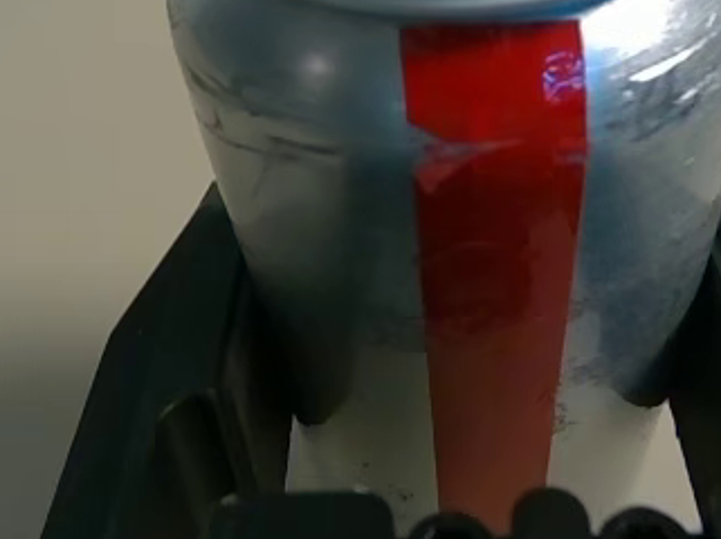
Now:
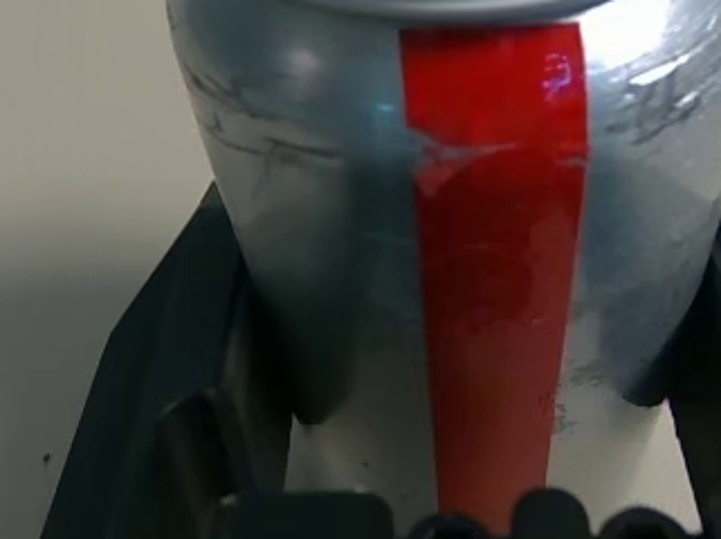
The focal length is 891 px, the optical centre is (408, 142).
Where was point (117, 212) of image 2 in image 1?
out of view
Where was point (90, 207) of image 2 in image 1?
out of view
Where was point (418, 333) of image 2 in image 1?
on the gripper
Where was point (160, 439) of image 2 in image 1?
on the gripper
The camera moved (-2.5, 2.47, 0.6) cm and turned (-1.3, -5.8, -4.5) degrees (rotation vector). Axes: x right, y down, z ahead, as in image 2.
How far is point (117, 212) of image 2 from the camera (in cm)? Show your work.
In image 1: out of view, so can't triangulate
Estimated depth: about 17.2 cm
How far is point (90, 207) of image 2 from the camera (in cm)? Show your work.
In image 1: out of view, so can't triangulate
Estimated depth: about 17.3 cm
